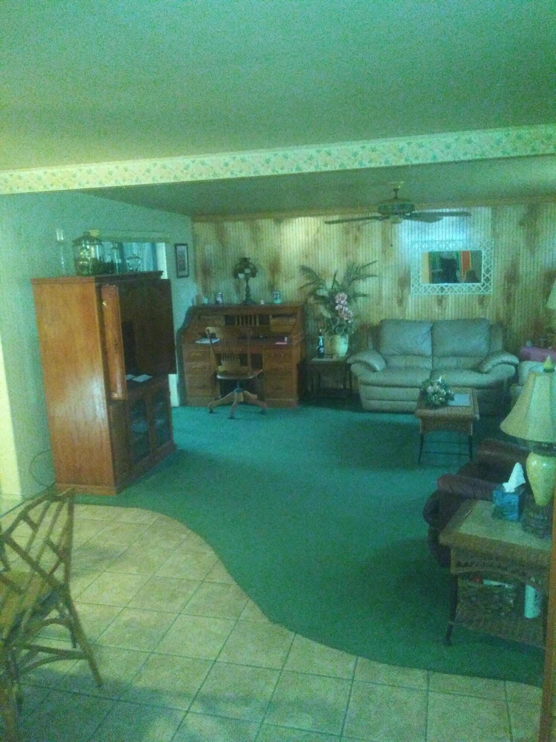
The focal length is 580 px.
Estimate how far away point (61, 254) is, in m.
4.44
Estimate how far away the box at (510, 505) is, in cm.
259.9
